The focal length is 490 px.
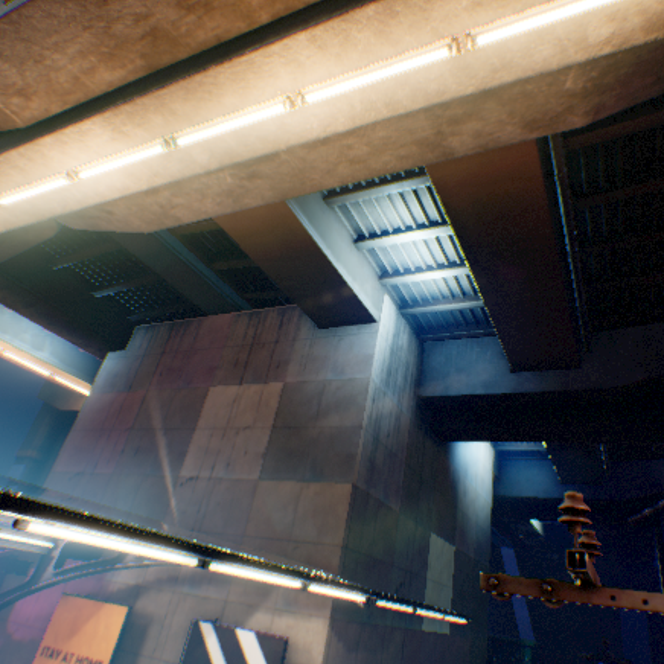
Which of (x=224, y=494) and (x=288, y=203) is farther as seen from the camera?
(x=224, y=494)

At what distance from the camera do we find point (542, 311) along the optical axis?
12635 millimetres

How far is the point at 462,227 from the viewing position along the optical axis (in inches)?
418

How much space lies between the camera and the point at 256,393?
15.8 meters

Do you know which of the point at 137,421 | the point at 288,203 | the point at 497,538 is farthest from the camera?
the point at 497,538

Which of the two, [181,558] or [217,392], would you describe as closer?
[181,558]

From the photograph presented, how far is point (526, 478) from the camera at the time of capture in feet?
87.1

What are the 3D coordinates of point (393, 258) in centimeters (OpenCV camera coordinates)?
(189, -218, 1436)

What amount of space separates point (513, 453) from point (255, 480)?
735 inches

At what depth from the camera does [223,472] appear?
48.4 feet

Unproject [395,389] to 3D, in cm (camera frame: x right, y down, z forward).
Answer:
(207, 183, 1537)

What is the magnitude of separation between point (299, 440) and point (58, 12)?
10.5 m

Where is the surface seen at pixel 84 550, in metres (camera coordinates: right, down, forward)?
(-7.03, 6.31, 14.90)

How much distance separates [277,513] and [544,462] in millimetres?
19206

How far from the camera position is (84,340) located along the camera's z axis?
67.0 feet

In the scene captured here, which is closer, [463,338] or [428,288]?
[428,288]

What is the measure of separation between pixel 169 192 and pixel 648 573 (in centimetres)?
6390

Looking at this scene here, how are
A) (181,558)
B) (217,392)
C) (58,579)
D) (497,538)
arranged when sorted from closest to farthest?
(181,558) → (58,579) → (217,392) → (497,538)

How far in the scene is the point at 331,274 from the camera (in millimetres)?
13199

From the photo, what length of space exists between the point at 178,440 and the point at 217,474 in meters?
2.26

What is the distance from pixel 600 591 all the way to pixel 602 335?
14508 mm

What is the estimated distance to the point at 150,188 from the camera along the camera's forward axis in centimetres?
950

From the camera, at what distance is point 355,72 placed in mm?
6546
